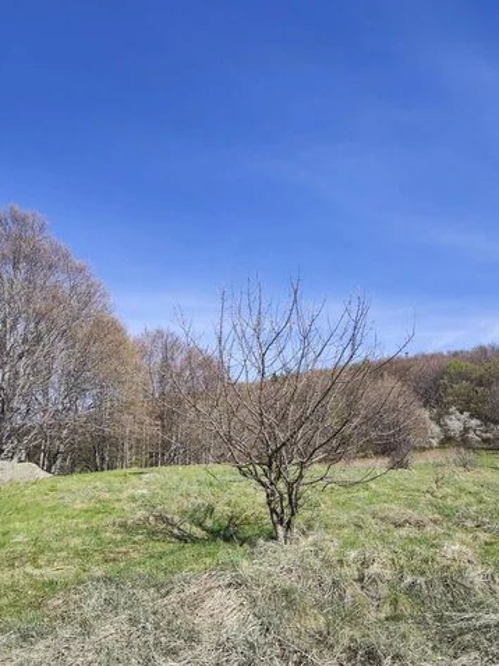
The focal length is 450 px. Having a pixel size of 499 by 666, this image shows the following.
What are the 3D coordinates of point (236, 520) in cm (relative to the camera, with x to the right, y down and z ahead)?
(-21, 305, 719)

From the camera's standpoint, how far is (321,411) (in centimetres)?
554

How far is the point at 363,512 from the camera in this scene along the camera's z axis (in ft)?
23.8

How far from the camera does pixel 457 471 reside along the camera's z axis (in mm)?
13397

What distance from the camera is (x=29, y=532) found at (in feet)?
21.9

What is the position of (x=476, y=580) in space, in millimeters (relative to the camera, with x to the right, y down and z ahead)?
(2163, 2372, 4210)

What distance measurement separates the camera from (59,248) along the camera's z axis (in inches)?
728

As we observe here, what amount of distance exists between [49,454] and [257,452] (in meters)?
19.9

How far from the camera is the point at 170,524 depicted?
23.0 ft

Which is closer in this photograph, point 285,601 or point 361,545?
point 285,601

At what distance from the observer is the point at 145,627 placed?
3.21 metres

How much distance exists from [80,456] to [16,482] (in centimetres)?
1770

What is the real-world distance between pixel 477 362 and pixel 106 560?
56.6 m

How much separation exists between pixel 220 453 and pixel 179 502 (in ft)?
9.68

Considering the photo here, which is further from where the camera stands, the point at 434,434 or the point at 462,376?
the point at 462,376

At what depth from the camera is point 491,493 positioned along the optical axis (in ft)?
30.5

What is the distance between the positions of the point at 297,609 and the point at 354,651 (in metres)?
0.59

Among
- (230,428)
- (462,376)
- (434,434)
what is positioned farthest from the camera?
(462,376)

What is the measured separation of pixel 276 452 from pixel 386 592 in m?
1.80

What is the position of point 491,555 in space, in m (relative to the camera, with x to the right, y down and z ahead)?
(2.79, 2.58, 5.11)

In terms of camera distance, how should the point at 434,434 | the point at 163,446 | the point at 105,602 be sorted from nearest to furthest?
the point at 105,602, the point at 163,446, the point at 434,434

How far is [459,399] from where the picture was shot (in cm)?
4542

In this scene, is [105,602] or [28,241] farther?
[28,241]
